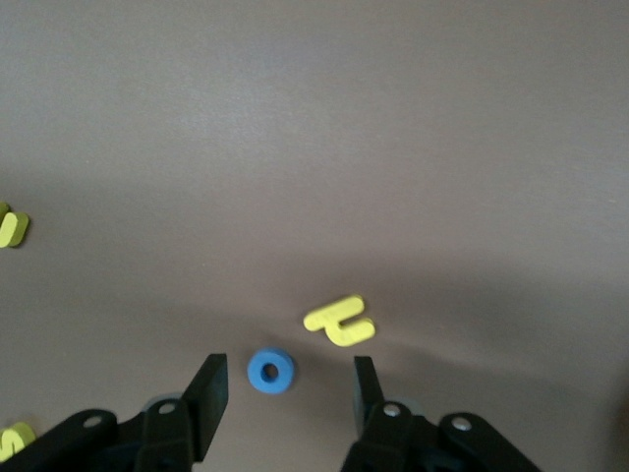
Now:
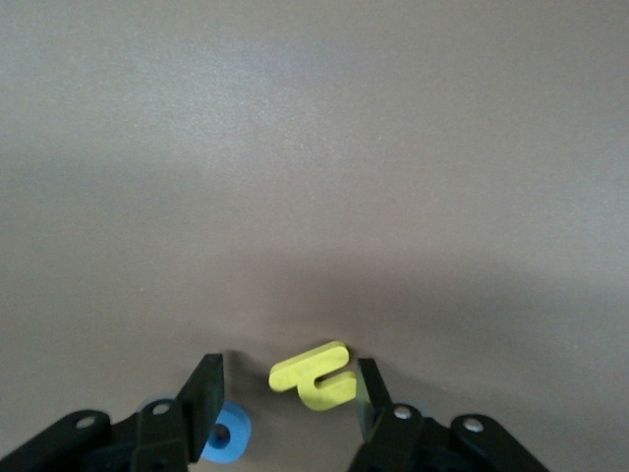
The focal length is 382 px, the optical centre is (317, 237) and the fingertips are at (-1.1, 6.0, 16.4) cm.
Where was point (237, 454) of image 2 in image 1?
[285, 385]
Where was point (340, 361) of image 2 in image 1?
[358, 309]
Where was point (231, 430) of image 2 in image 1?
[278, 367]
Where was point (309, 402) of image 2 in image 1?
[334, 340]
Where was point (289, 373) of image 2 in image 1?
[318, 317]
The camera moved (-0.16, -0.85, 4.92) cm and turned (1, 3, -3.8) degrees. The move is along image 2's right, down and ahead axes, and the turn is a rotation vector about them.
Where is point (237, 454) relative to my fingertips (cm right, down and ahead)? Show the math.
Same point in image 1: (285, 385)
Lens distortion: small
Corrected for the turn = (285, 385) rotated by (-1, -3, 3.8) degrees = (254, 391)
Disparity in y = 391 - 454 = -63 px
Pixels from centre = 391 - 237 = 154 px
Depth = (focal length * move down - pixels from centre * move ahead) / disparity = (382 * (-0.85) - 154 * 4.92) / (-63) = (-324.7 - 757.68) / (-63) = -1082.38 / (-63) = 17.2 cm
Right of the camera = (x - centre x) * depth / focal length = (237 - 317) * 17.2 / 382 = -3.6 cm
Down from the camera = (y - centre y) * depth / focal length = (454 - 237) * 17.2 / 382 = 9.8 cm
Offset = (right, down, depth) - fingertips = (-3.6, 9.8, 17.2) - (-1.1, 6.0, 16.4) = (-2.5, 3.8, 0.8) cm
Between the fingers? no
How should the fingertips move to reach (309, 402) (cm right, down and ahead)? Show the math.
Same point in image 1: (334, 340)
Lens distortion: small
Corrected for the turn = (334, 340) rotated by (-1, -3, 3.8) degrees = (307, 347)
Disparity in y = 347 - 402 = -55 px
Pixels from centre = 347 - 237 = 110 px
Depth = (focal length * move down - pixels from centre * move ahead) / disparity = (382 * (-0.85) - 110 * 4.92) / (-55) = (-324.7 - 541.2) / (-55) = -865.9 / (-55) = 15.7 cm
Right of the camera = (x - centre x) * depth / focal length = (309 - 317) * 15.7 / 382 = -0.3 cm
Down from the camera = (y - centre y) * depth / focal length = (402 - 237) * 15.7 / 382 = 6.8 cm
Offset = (right, down, depth) - fingertips = (-0.3, 6.8, 15.7) - (-1.1, 6.0, 16.4) = (0.8, 0.8, -0.7) cm
Between the fingers? yes
